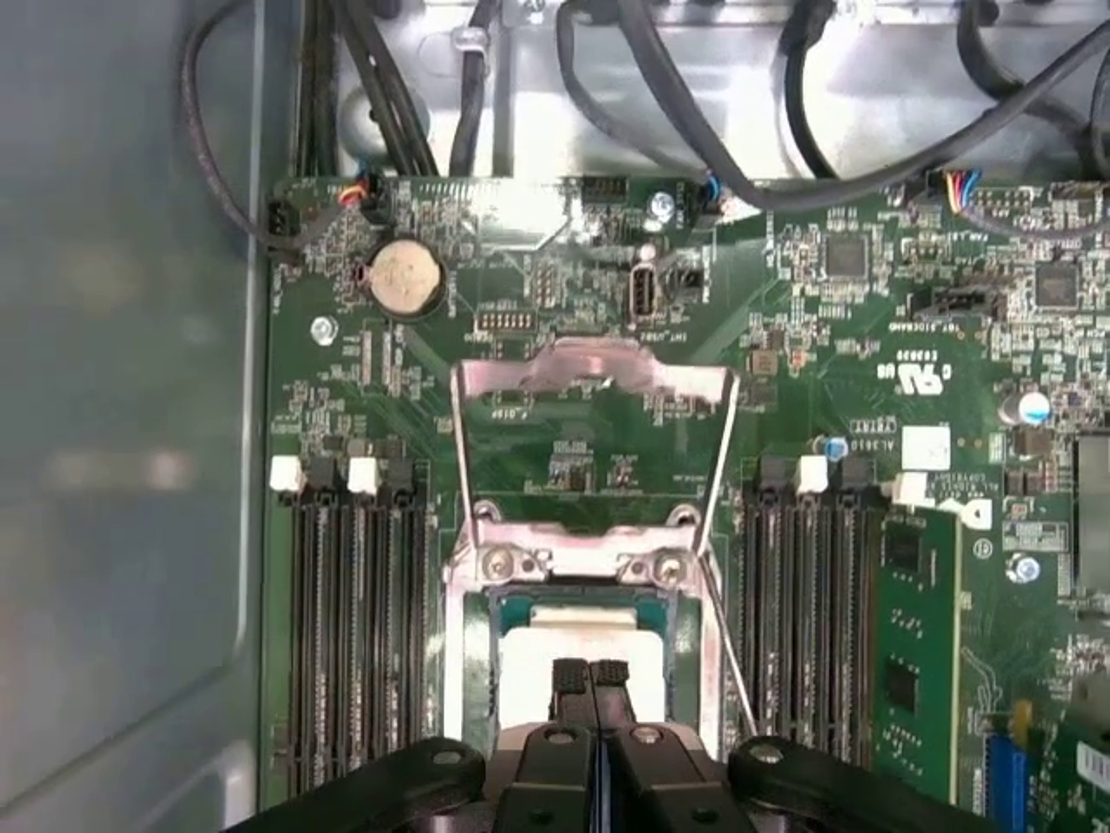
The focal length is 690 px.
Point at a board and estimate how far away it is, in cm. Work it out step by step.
Pixel: (885, 334)
Edges: (271, 485), (1096, 512)
Size in pixels = √((1096 − 271)² + (512 − 485)²) = 825 px
True size ≈ 21.8 cm
Depth = focal length × true size / size in pixels = 690 × 21.8 / 825 = 18.2 cm
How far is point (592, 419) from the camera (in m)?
0.192
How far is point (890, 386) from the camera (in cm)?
19.0
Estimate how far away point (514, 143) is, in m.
0.209
